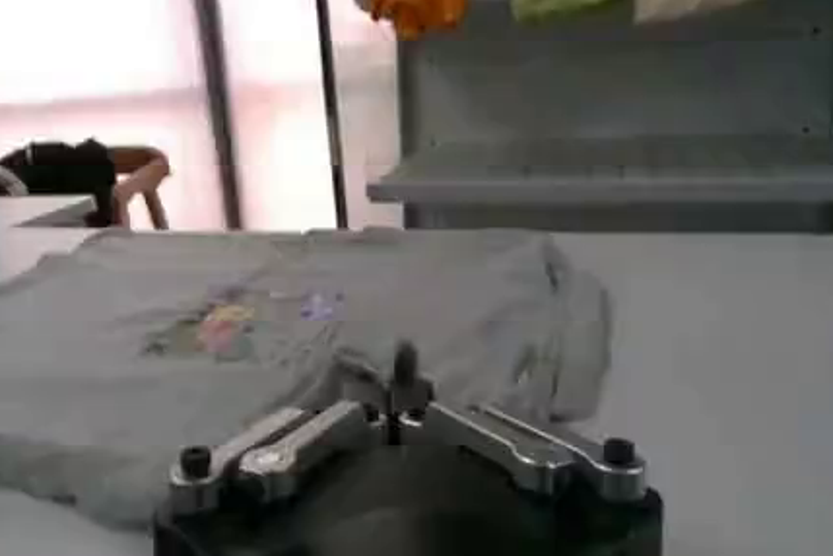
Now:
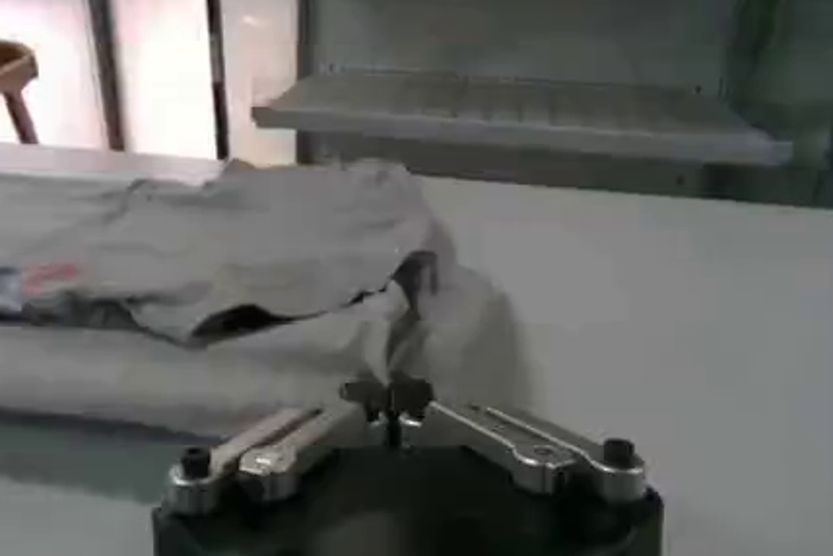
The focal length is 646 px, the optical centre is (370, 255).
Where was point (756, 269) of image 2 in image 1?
out of view
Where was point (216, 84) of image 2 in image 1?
[335, 167]
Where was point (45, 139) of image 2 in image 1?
[176, 227]
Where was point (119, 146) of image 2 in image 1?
[239, 232]
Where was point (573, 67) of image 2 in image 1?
[671, 122]
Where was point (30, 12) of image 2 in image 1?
[160, 120]
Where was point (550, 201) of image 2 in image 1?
[667, 245]
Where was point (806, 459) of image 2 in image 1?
out of view
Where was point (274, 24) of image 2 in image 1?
[379, 112]
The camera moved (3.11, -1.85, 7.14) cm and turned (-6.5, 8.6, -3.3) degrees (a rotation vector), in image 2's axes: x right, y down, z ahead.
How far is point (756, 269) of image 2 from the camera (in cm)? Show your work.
In image 1: out of view, so can't triangulate
Estimated depth ≈ 43.2 cm
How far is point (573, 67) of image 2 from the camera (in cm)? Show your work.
In image 1: (671, 122)
Lens distortion: small
With the camera's turn undone = (671, 122) rotated by (6.5, -8.6, 3.3) degrees = (575, 68)
Shift in x = 575 − 573 = 2 px, too small to triangulate
Estimated depth ≈ 137.2 cm
